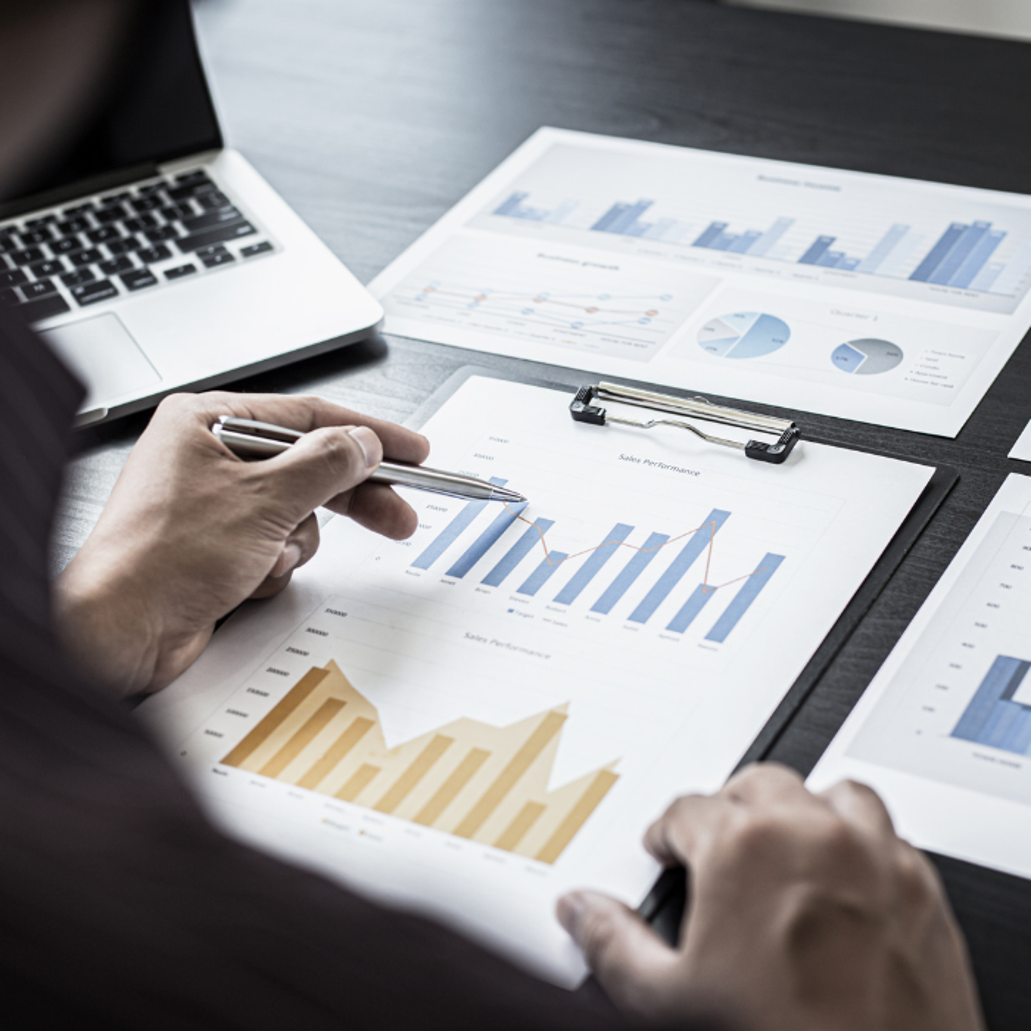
Operator: How far into the scene is the printed document at column 530, row 660, counting from the camera?
A) 755 millimetres
B) 1061 millimetres
C) 383 millimetres
D) 538 millimetres
Robot: A
Operator: How far into the scene is the clipboard, counting from the camera?
A) 741 millimetres
B) 172 millimetres
C) 356 millimetres
Robot: A
Operator: How far into the scene is the pen clip at column 257, row 429, counting from the camera?
A) 427 millimetres
B) 227 millimetres
C) 804 millimetres
D) 120 millimetres
Robot: C
Operator: How far into the scene is the spot at pixel column 763, row 271, counting from the camera?
A) 2104 millimetres
B) 455 millimetres
C) 212 millimetres
D) 979 millimetres
Robot: D
Operator: How far into the scene is the silver pen at column 385, row 472, counting from the camera?
A) 1752 millimetres
B) 380 millimetres
C) 816 millimetres
Robot: C
Operator: How far into the scene is the metal clipboard clip at column 687, row 407, counting from the camera?
A) 864 millimetres
B) 1727 millimetres
Robot: A
Operator: Is distance camera to the spot at pixel column 27, row 654 smaller than 960 millimetres?
A) Yes
B) No
Robot: A
